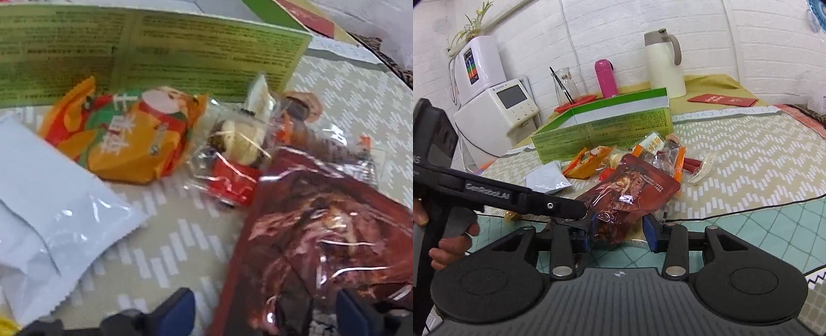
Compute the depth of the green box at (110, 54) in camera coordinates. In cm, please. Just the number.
22.5
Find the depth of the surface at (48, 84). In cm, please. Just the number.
22.1
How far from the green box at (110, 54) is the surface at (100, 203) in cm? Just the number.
10.3
